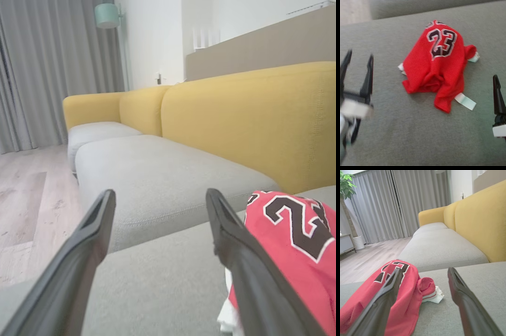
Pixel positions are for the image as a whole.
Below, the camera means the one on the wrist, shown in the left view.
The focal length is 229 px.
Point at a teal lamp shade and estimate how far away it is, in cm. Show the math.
Pixel: (108, 15)
Edge pixels: (95, 16), (119, 14)
Apparent span = √((119 - 95)² + (16 - 14)²) = 24 px
Physical span ≈ 28.9 cm
Depth = focal length · physical span / apparent span = 229 · 28.9 / 24 = 275.8 cm
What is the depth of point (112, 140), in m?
1.370
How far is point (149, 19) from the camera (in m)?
2.152
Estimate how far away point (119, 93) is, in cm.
264.6
